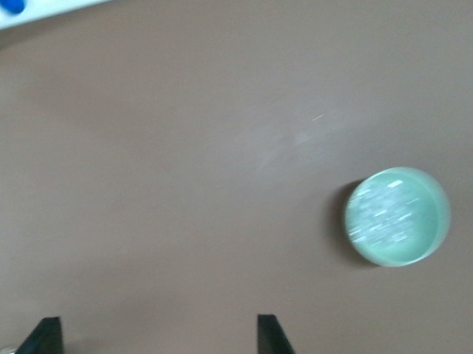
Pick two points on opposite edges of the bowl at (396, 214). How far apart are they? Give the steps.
Actual size ≈ 13.3 cm
Opposite edges: (376, 174), (419, 260)
Size in the image = sqrt((419 - 376)^2 + (260 - 174)^2) = 96 px
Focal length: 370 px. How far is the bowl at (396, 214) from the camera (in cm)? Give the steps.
Distance from the camera = focal length * actual size / size in the image = 370 * 13.3 / 96 = 51.3 cm
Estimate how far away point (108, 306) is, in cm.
55.5
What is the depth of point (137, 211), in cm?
55.8
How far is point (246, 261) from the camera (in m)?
0.56
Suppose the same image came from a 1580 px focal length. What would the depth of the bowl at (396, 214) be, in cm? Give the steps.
Distance from the camera = focal length * actual size / size in the image = 1580 * 13.3 / 96 = 218.9 cm
